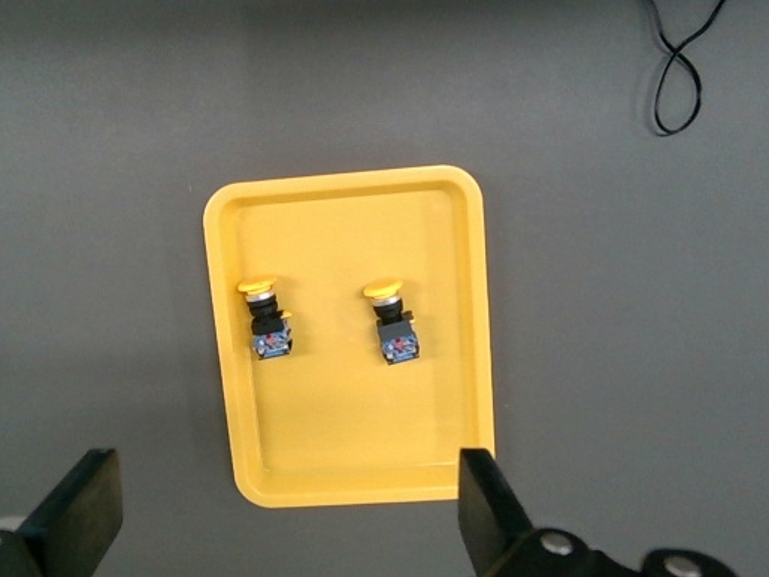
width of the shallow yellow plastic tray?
0.263 meters

